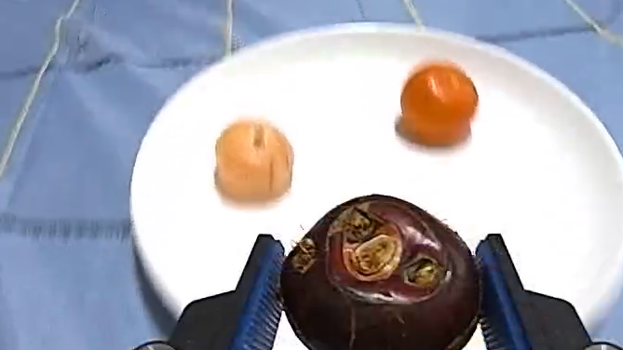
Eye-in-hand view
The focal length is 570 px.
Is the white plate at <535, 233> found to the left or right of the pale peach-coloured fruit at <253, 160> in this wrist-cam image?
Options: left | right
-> right
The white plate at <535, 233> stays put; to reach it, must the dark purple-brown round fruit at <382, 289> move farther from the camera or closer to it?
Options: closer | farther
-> farther
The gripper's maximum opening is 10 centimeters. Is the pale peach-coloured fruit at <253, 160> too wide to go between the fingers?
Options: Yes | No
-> No
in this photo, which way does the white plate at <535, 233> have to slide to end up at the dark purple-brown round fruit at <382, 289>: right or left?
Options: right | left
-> left
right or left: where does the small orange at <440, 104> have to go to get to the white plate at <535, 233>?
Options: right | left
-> right
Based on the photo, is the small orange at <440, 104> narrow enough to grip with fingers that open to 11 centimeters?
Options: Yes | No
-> Yes
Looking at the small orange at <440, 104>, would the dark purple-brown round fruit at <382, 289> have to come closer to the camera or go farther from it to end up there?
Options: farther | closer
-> farther
